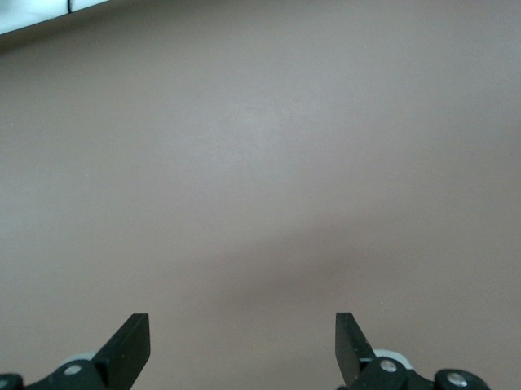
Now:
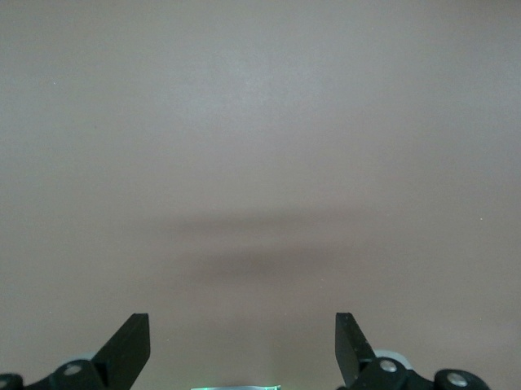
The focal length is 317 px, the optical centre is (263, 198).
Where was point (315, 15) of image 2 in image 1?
[308, 51]
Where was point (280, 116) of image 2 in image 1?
[298, 152]
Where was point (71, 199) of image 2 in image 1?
[119, 277]
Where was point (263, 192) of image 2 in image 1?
[300, 228]
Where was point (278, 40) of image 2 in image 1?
[278, 82]
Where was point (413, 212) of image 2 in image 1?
[458, 212]
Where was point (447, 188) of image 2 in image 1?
[487, 179]
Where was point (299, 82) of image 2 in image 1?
[308, 115]
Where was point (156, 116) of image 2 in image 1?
[181, 181]
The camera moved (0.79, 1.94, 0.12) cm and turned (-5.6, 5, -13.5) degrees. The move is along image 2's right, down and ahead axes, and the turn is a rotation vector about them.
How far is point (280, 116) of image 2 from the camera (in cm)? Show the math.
Same point in image 1: (298, 152)
Lens distortion: small
Without the rotation = (298, 152) rotated by (5.6, -5, 13.5) degrees = (284, 127)
Parallax in y = 127 - 116 = 11 px
Pixels from centre = 127 - 198 = -71 px
Depth = (focal length * move down - pixels from centre * move ahead) / parallax = (317 * 1.94 - (-71) * 0.12) / 11 = (614.98 - (-8.52)) / 11 = 623.5 / 11 = 56.7 cm
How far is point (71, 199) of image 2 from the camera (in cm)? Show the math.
Same point in image 1: (119, 277)
Lens distortion: small
Without the rotation = (119, 277) rotated by (5.6, -5, 13.5) degrees = (75, 208)
Parallax in y = 208 - 199 = 9 px, too small to triangulate
Depth by eye ≈ 59.3 cm
